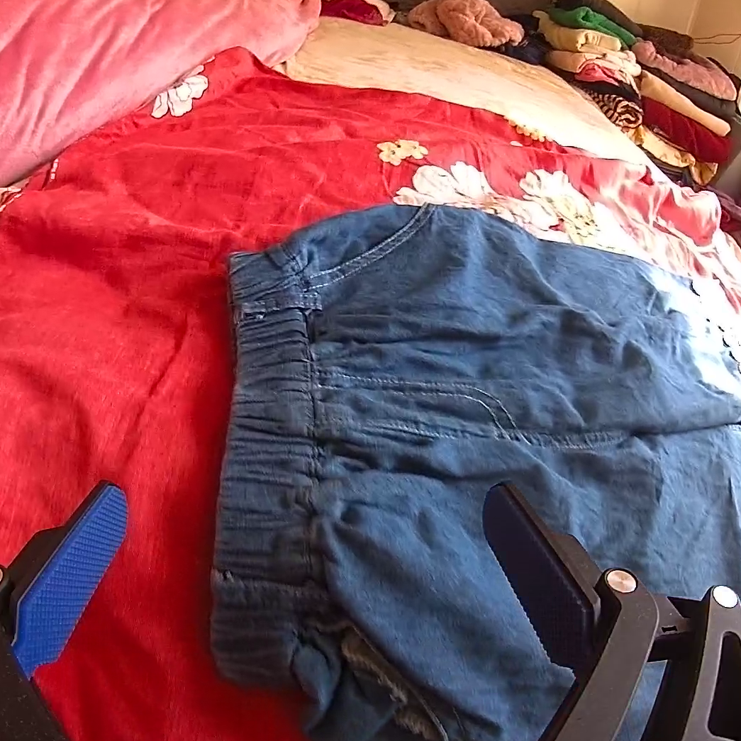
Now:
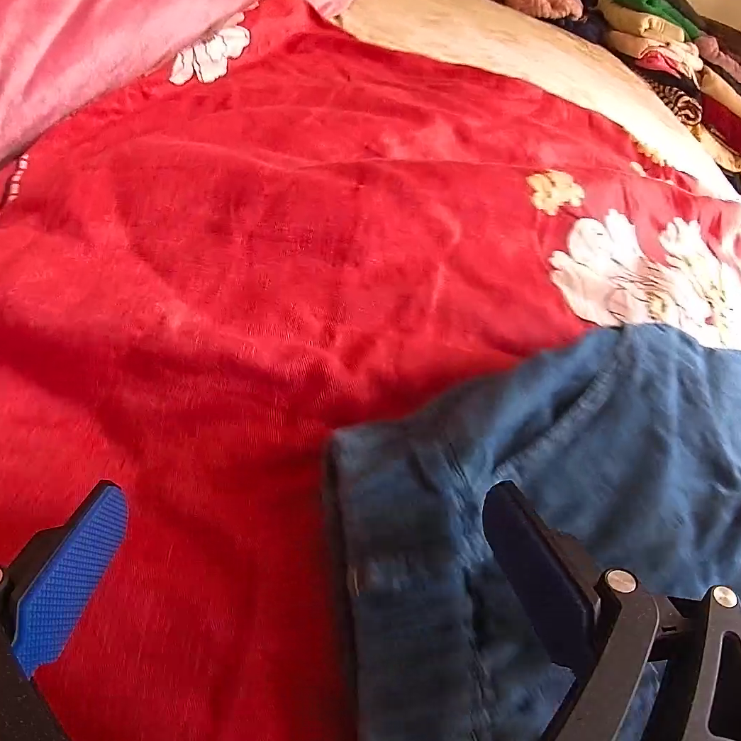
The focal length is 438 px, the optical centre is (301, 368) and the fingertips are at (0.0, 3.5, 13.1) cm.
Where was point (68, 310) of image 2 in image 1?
[94, 219]
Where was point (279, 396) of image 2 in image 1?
[206, 254]
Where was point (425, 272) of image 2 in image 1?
[297, 197]
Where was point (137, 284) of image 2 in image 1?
[133, 210]
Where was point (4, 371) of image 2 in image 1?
[50, 261]
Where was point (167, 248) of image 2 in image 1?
[150, 194]
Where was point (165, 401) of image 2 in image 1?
[145, 260]
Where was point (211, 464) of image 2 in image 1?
[167, 286]
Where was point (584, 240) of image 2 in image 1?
[427, 179]
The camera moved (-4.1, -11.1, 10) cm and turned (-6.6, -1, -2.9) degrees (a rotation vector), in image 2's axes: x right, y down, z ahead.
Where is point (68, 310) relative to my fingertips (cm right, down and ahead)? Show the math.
Same point in image 1: (94, 219)
Lens distortion: too large to triangulate
Depth ~ 14.3 cm
Right of the camera ~ -8.5 cm
Down from the camera ~ -2.1 cm
From the fingertips = (right, down, depth) - fingertips = (-8.5, -2.1, 14.3) - (0.0, 3.5, 13.1) = (-8.5, -5.6, 1.2) cm
Between the fingers? no
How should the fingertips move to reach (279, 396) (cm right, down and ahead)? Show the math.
Same point in image 1: (206, 254)
Lens distortion: small
Without the rotation = (206, 254) rotated by (6.6, 1, 2.9) degrees = (218, 194)
Shift in y = 194 - 396 = -202 px
Pixels from centre = 194 - 368 = -174 px
Depth = (focal length * move down - pixels from centre * move ahead) / shift = (438 * (-11.1) - (-174) * 10) / (-202) = (-4861.8 - (-1740)) / (-202) = -3121.8 / (-202) = 15.5 cm
Right of the camera = (x - centre x) * depth / focal length = (279 - 301) * 15.5 / 438 = -0.8 cm
Down from the camera = (y - centre y) * depth / focal length = (396 - 368) * 15.5 / 438 = 1.0 cm
From the fingertips = (right, down, depth) - fingertips = (-0.8, 1.0, 15.5) - (0.0, 3.5, 13.1) = (-0.8, -2.5, 2.4) cm
Between the fingers? no
